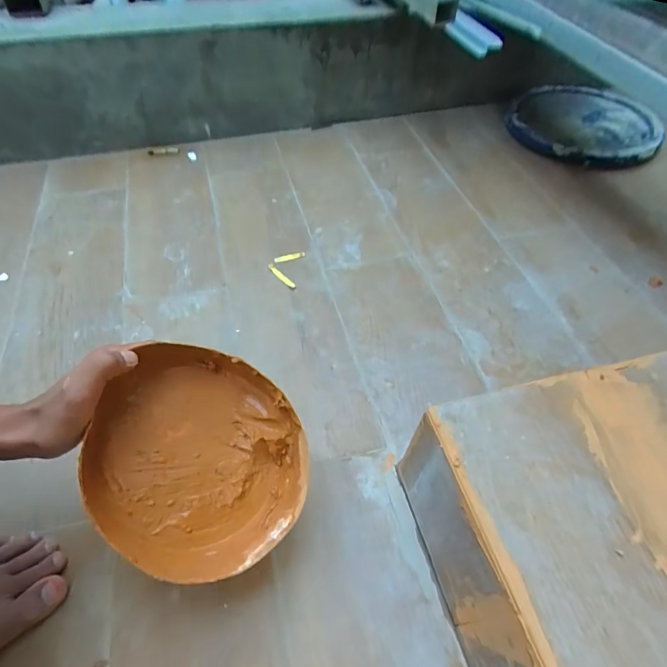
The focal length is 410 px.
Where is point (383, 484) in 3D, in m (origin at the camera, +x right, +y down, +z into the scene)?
(0.054, 0.165, 0.444)

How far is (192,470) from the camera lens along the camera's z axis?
0.357 meters

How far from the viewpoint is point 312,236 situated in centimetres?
68.4

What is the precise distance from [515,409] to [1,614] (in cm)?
47.2

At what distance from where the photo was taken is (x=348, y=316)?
589 millimetres

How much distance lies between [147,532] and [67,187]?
2.324ft

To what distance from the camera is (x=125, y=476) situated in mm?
337

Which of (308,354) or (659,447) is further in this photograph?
(308,354)

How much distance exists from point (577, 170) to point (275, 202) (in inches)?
23.44

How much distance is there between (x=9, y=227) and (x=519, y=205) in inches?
35.15

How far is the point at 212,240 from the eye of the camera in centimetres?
66.4

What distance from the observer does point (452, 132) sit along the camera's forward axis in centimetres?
94.1

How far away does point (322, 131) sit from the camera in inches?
37.52

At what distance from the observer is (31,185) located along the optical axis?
0.766m

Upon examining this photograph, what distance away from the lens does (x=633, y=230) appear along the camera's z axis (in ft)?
2.388

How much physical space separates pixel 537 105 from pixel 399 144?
35.6 centimetres

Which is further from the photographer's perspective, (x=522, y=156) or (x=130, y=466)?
(x=522, y=156)

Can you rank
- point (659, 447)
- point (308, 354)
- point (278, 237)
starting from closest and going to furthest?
1. point (659, 447)
2. point (308, 354)
3. point (278, 237)

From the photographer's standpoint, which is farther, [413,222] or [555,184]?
[555,184]

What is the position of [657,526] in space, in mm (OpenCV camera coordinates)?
(224, 134, 287)

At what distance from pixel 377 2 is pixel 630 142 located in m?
0.607

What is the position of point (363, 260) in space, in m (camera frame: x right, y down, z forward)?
(0.046, -0.116, 0.664)

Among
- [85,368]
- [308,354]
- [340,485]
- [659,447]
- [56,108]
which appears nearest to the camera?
[85,368]
